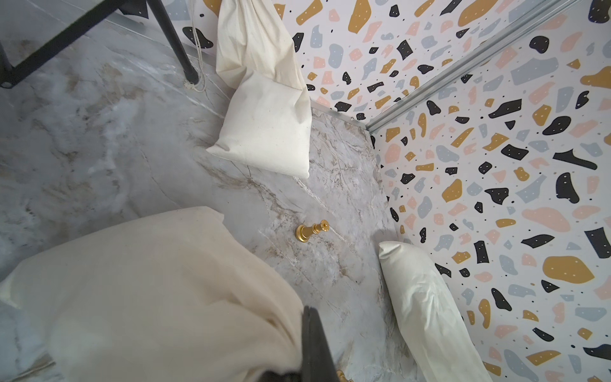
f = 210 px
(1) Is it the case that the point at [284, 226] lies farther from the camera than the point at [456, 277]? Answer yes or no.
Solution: no
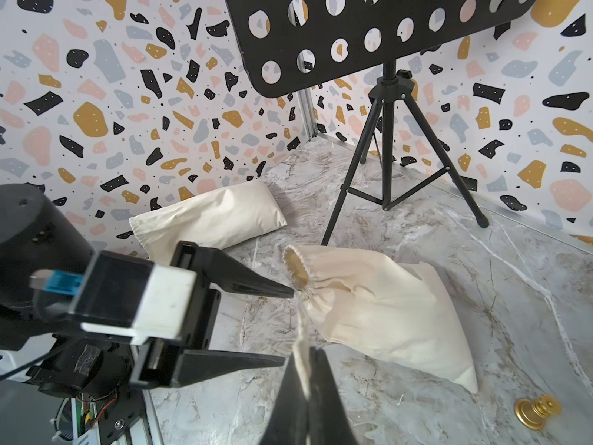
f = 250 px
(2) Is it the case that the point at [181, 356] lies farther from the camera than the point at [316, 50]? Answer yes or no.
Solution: no
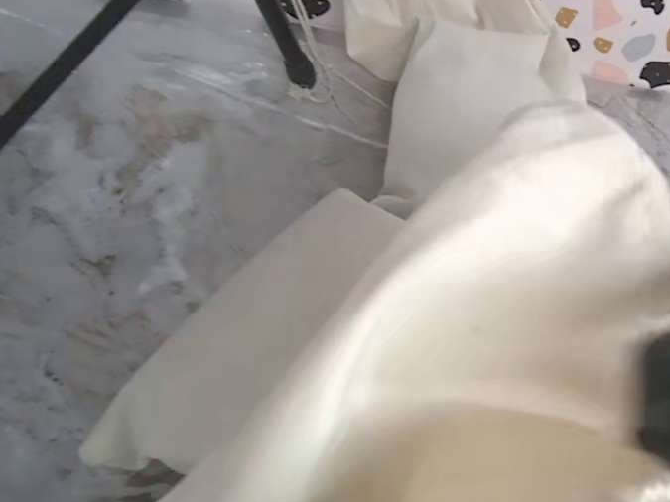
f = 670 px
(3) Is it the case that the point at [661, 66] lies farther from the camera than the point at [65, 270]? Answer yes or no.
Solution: yes
